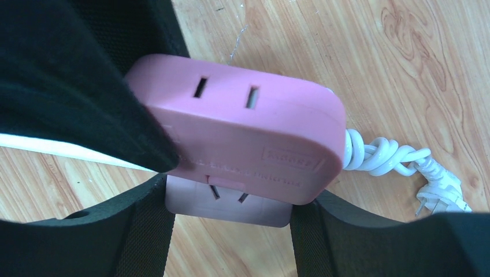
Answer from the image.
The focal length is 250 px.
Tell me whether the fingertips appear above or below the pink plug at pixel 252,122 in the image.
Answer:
below
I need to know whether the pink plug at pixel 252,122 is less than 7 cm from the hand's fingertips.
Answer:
no
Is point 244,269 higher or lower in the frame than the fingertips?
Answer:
lower
